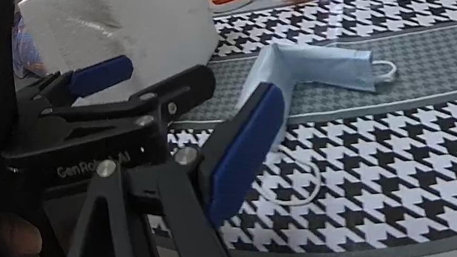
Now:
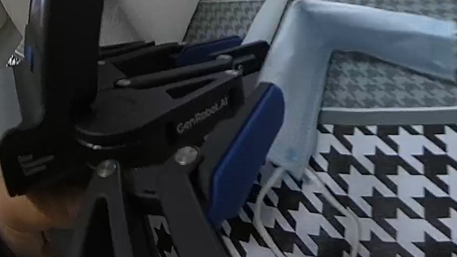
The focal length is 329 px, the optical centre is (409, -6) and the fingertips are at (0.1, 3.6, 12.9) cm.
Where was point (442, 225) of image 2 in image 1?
[354, 172]
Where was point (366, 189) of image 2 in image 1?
[307, 157]
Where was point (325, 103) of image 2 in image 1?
[293, 113]
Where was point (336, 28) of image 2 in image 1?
[297, 60]
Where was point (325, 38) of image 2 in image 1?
[291, 69]
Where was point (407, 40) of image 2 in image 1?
[341, 64]
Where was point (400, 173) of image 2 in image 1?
[328, 146]
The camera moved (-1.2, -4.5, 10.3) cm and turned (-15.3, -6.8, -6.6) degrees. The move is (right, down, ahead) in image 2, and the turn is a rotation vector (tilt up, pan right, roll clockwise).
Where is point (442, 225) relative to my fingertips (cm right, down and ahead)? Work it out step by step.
Match in image 1: (354, 172)
Lens distortion: too large to triangulate
Depth ≈ 12.3 cm
Right of the camera ≈ 1.5 cm
Down from the camera ≈ 10.6 cm
Offset = (right, down, depth) - fingertips = (1.5, 10.6, 12.3) - (0.1, 3.6, 12.9) = (1.4, 7.0, -0.6) cm
Would closing now pinch that exact spot? no
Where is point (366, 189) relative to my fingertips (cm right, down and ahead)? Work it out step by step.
Match in image 1: (307, 157)
Lens distortion: large, but it has little effect on this depth
Without the rotation = (307, 157) rotated by (15.3, 6.8, 6.6) degrees = (344, 46)
Shift in y = 46 - 189 = -143 px
Pixels from centre = 46 - (-6) = 52 px
Depth = (focal length × move down - pixels from centre × move ahead) / shift = (329 × (-4.5) - 52 × 10.3) / (-143) = (-1480.5 - 535.6) / (-143) = -2016.1 / (-143) = 14.1 cm
Right of the camera ≈ -2.1 cm
Down from the camera ≈ 9.7 cm
Offset = (right, down, depth) - fingertips = (-2.1, 9.7, 14.1) - (0.1, 3.6, 12.9) = (-2.2, 6.1, 1.2) cm
Would closing now pinch that exact spot? no
